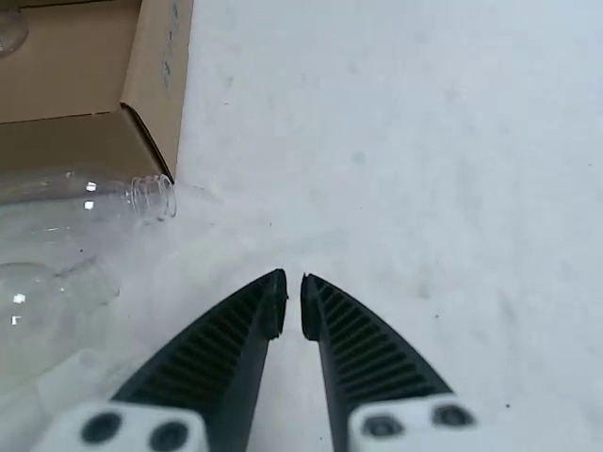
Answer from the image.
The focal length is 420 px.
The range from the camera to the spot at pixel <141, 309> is 0.197 m.
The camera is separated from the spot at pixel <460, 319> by 0.194 m.
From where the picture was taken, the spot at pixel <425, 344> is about 0.188 m away.
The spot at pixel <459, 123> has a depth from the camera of 0.259 m.
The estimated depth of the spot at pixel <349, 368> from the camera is 0.095 m.
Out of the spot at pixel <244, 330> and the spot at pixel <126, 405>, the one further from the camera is the spot at pixel <244, 330>.
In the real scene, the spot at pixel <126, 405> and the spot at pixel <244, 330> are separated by 0.035 m, point to point.
